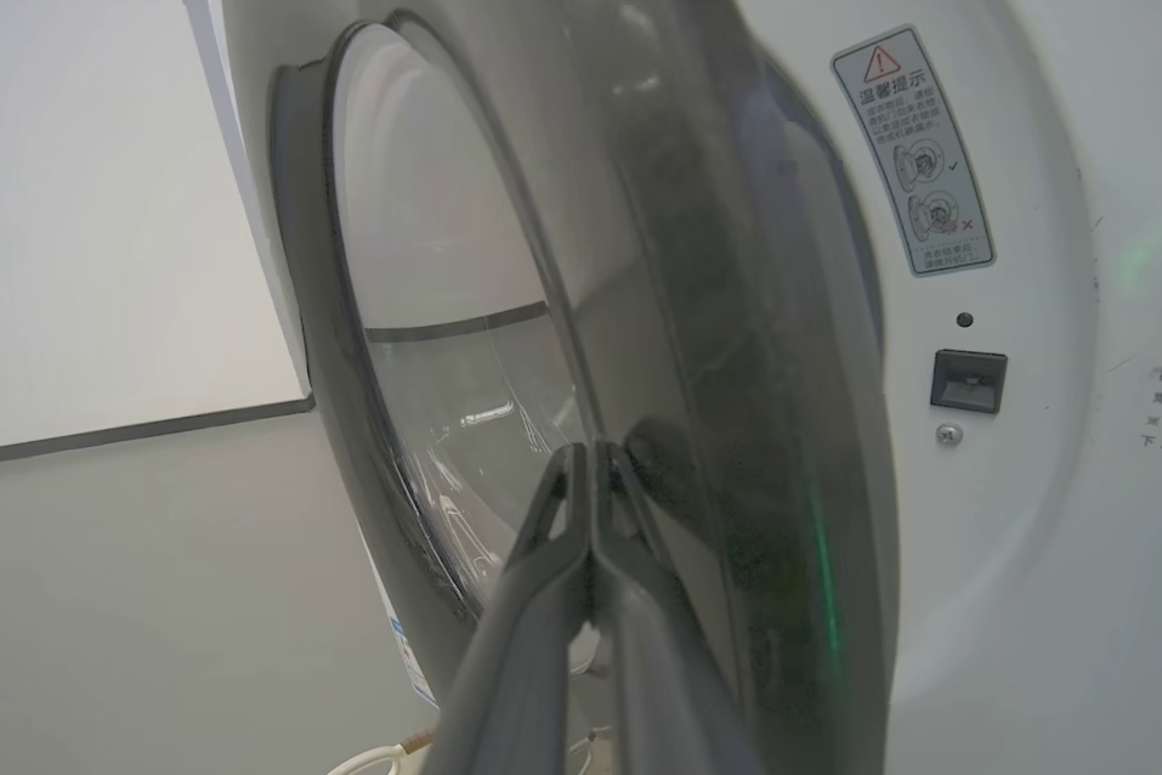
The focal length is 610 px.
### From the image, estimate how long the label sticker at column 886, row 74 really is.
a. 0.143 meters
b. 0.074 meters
b

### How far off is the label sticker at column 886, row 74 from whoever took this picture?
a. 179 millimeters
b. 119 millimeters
a

